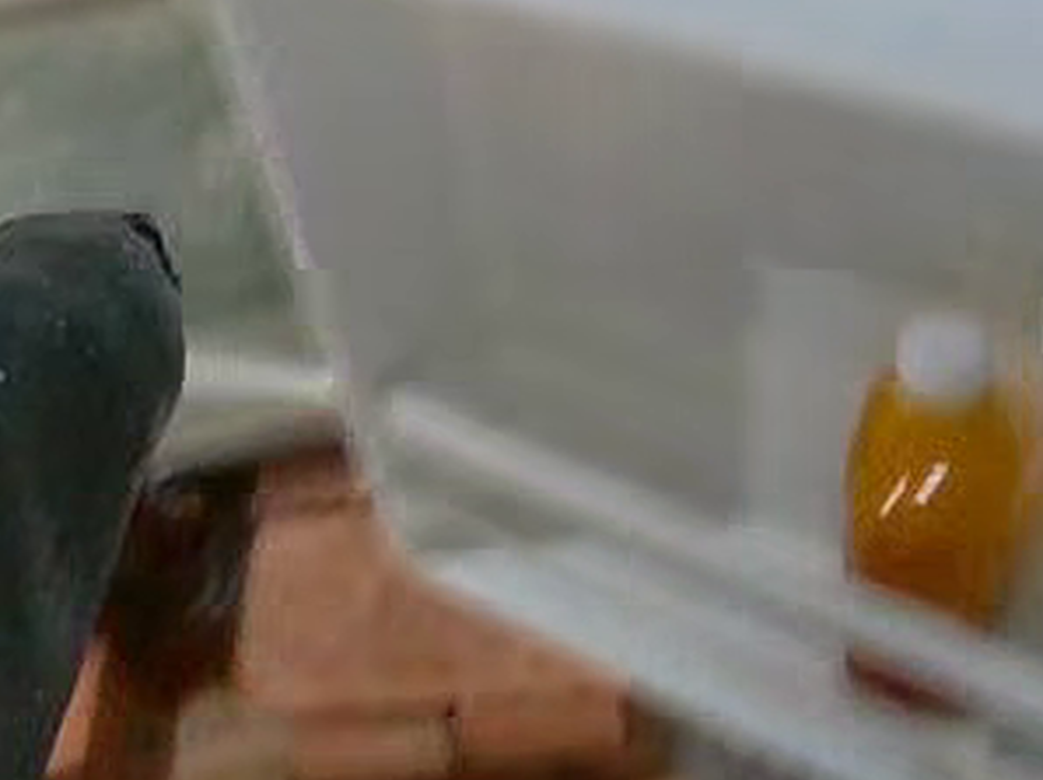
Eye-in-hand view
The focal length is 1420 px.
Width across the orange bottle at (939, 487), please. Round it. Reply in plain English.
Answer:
The physical width of the orange bottle at (939, 487) comes out to 6 cm.
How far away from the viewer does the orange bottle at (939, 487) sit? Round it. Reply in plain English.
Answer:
The orange bottle at (939, 487) lies at roughly 46 cm from the camera.
